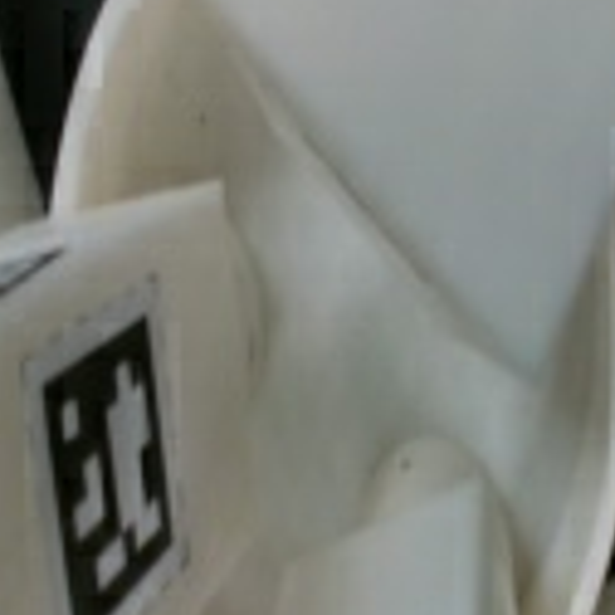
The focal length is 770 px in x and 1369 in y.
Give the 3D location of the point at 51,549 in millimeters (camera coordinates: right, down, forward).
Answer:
(-30, 16, 95)

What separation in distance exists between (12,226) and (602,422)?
4.40 inches

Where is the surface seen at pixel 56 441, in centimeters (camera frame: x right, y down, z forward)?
(-3.0, 0.9, 9.6)

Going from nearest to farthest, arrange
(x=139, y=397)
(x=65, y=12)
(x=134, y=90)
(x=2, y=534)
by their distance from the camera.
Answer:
1. (x=2, y=534)
2. (x=139, y=397)
3. (x=134, y=90)
4. (x=65, y=12)

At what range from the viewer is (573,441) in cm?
13.4

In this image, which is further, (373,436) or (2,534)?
(373,436)

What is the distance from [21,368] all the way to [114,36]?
48mm

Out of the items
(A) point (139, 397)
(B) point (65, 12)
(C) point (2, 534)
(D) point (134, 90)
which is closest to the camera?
(C) point (2, 534)

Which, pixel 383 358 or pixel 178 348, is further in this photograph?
pixel 383 358

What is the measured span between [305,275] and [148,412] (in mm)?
45

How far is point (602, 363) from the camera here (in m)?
0.12

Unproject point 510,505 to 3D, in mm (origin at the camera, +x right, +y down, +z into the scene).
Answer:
(39, 21, 143)

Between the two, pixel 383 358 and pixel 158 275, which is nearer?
pixel 158 275

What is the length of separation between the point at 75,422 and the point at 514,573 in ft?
0.27

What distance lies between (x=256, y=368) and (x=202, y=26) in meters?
0.04

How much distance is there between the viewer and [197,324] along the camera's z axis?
12.2 centimetres

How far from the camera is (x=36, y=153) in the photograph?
165 millimetres

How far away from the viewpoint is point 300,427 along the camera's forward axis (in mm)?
153

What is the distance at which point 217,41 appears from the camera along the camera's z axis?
14.5cm

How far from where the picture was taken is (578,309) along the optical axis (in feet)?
0.43

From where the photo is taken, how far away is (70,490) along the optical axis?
0.10m

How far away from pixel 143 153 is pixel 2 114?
33 millimetres

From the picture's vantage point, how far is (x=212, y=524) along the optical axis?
122 mm
